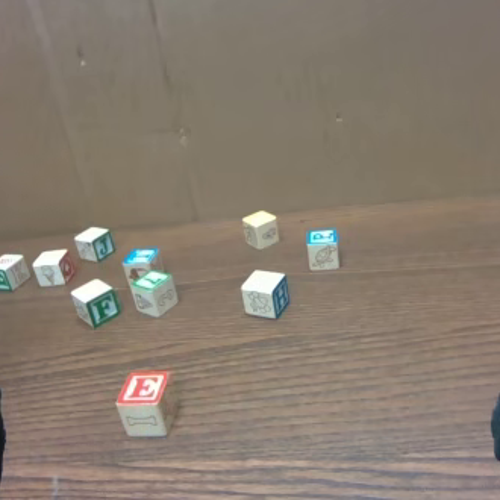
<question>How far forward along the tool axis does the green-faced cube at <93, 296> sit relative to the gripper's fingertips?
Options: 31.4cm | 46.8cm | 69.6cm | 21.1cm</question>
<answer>31.4cm</answer>
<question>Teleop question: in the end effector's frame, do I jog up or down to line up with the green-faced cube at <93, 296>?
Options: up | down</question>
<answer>down</answer>
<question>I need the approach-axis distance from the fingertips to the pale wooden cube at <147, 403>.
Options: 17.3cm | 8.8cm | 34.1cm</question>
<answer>17.3cm</answer>
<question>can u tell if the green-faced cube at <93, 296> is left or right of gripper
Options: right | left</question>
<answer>left</answer>
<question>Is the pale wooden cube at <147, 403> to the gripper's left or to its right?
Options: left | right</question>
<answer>left</answer>
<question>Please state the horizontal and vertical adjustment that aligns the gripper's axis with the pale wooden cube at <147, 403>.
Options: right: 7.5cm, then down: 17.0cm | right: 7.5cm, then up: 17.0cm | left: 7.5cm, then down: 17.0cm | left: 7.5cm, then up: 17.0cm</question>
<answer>left: 7.5cm, then down: 17.0cm</answer>
